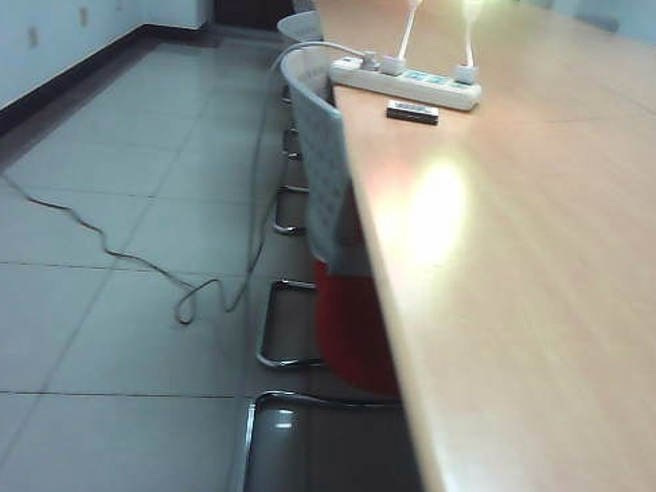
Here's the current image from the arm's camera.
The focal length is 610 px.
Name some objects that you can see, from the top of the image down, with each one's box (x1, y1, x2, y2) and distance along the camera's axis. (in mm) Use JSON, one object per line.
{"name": "chair", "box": [273, 11, 323, 235], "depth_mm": 1364}
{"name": "chair", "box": [575, 12, 620, 34], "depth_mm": 2682}
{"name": "chair", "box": [257, 47, 398, 395], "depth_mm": 845}
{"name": "white power strip", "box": [329, 56, 481, 110], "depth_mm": 1050}
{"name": "small black box", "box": [386, 99, 440, 125], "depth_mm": 960}

